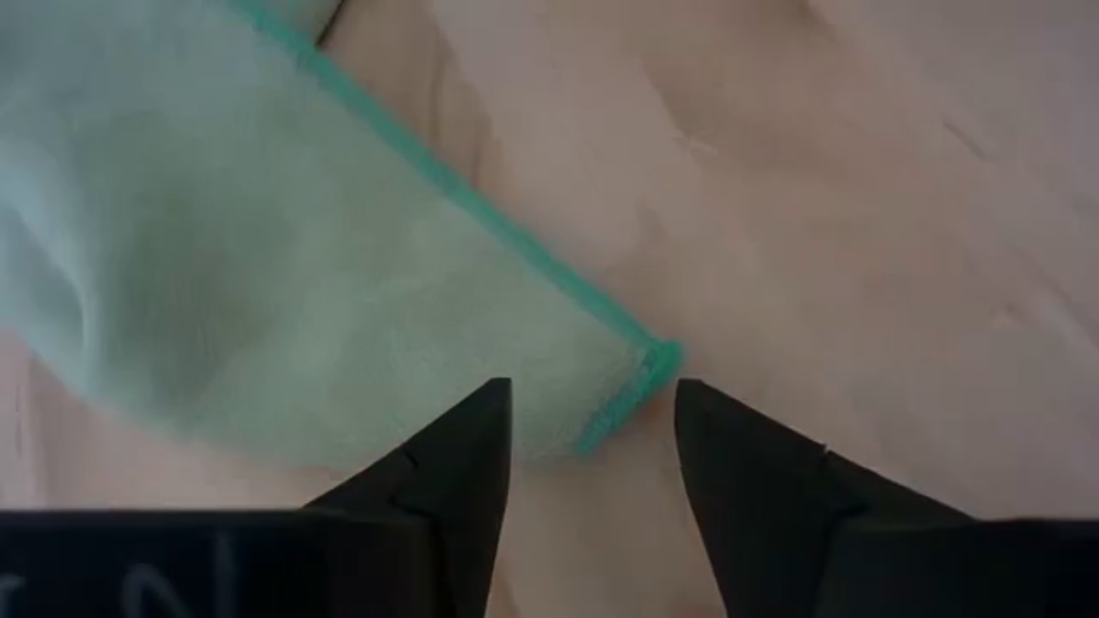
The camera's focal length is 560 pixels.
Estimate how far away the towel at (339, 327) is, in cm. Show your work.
Real span: about 12.8 cm
Endpoints: (339, 72), (339, 467)
Span in pixels = 467 - 72 = 395 px
Distance from the camera = focal length * real span / span in pixels = 560 * 12.8 / 395 = 18.1 cm
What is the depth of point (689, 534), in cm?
13.1
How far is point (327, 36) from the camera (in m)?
0.21
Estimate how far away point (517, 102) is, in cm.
17.6
